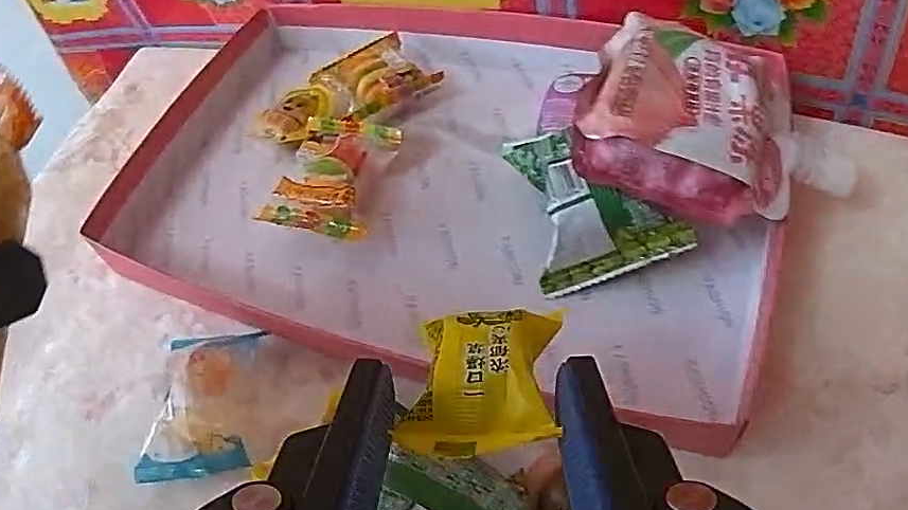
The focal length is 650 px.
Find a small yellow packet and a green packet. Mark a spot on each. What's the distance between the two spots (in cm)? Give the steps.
Small yellow packet: pixel (479, 403), depth ≈ 11.5 cm
Green packet: pixel (609, 231), depth ≈ 22.1 cm
Gap across the image ≈ 5.3 cm
Depth gap = 22.1 - 11.5 = 10.6 cm
Distance = √(gap across the image² + depth gap²) = √(5.3² + 10.6²) = 11.9 cm
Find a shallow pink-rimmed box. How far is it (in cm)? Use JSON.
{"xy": [462, 231], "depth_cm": 26.2}
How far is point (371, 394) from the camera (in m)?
0.10
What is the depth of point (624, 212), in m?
0.22
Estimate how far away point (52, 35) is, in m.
0.44
